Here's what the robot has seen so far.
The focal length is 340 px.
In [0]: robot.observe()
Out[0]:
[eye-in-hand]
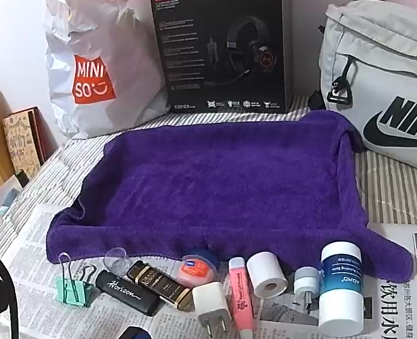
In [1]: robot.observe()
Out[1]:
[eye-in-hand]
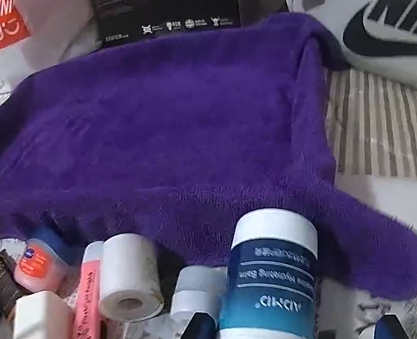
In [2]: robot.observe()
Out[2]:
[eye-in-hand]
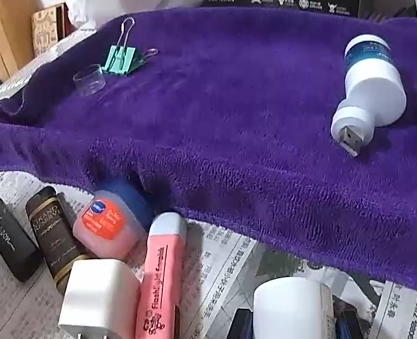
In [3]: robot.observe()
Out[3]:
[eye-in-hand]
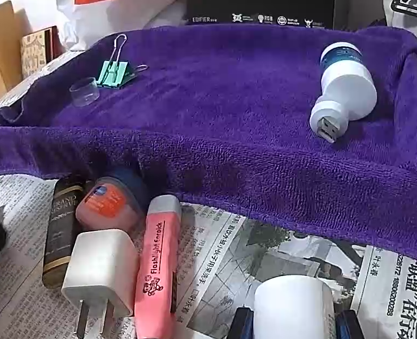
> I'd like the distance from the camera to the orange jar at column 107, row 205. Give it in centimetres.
16.1
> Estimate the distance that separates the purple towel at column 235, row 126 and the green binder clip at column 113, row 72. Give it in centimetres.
16.8
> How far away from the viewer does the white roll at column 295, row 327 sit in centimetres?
8.9
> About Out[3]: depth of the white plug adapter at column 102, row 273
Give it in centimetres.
12.2
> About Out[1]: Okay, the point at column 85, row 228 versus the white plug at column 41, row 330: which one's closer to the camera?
white plug at column 41, row 330
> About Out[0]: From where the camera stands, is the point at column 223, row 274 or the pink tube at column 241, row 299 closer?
pink tube at column 241, row 299
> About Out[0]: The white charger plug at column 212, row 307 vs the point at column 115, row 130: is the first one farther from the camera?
no
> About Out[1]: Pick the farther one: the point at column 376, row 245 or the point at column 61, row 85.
point at column 61, row 85
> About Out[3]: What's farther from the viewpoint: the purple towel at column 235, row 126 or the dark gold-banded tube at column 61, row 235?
purple towel
